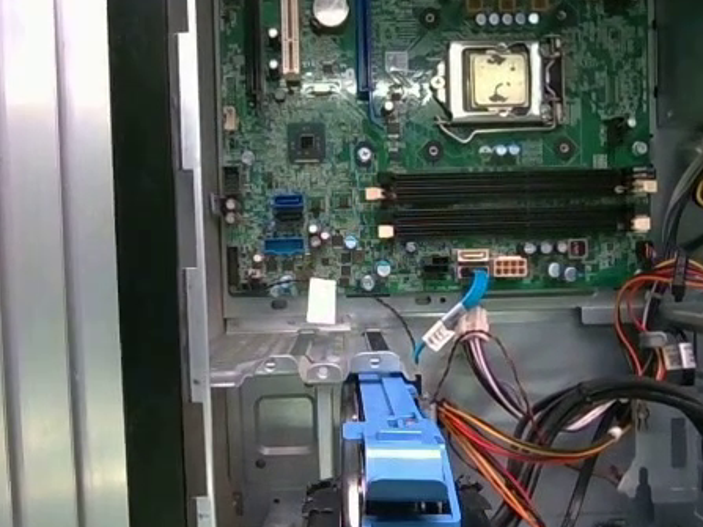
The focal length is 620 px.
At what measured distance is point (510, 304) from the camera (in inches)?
14.51

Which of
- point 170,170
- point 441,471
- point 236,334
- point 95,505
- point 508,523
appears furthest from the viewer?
point 95,505

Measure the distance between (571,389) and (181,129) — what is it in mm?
233

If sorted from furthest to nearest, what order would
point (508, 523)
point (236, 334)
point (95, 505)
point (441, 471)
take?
point (95, 505), point (236, 334), point (508, 523), point (441, 471)

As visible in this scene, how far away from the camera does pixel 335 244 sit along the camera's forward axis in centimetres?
35.5

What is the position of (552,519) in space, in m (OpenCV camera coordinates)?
(0.122, 0.155, 0.372)

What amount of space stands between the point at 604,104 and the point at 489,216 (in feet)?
0.308

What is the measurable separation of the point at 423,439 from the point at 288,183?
0.234 meters

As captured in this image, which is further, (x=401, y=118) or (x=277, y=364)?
(x=401, y=118)

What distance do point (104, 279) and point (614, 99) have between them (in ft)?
1.044

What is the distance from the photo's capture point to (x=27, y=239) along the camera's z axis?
37.3cm

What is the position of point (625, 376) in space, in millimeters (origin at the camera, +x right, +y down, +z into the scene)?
(136, 56, 307)

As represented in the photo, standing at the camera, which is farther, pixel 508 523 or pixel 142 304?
pixel 508 523

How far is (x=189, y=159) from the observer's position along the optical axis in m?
0.205

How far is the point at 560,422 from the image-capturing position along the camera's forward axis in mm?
319

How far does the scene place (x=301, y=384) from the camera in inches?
14.66

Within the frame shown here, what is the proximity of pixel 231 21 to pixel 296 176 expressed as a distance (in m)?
0.096

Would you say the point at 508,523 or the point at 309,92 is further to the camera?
the point at 309,92

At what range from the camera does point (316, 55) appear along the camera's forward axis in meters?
0.356

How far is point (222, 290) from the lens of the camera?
356 millimetres

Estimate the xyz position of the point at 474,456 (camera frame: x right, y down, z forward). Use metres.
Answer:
(0.062, 0.098, 0.312)

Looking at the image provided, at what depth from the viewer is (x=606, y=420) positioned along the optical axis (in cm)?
36.8

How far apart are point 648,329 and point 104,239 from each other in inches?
12.56
